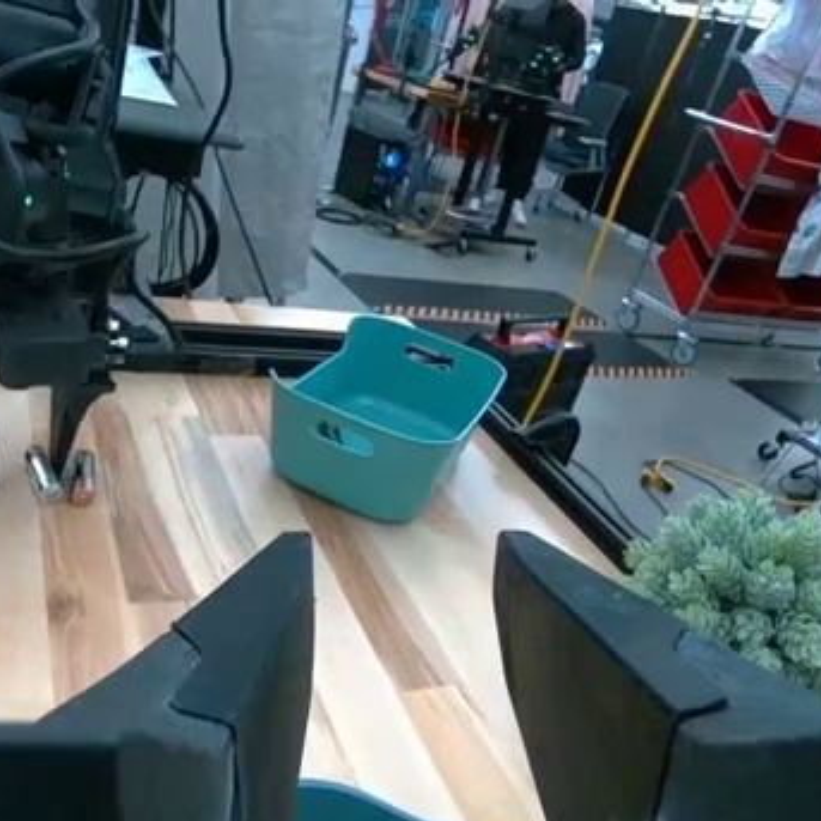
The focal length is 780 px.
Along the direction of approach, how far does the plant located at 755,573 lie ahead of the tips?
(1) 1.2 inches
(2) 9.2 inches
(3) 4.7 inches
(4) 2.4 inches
2
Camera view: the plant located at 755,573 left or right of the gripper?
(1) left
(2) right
2
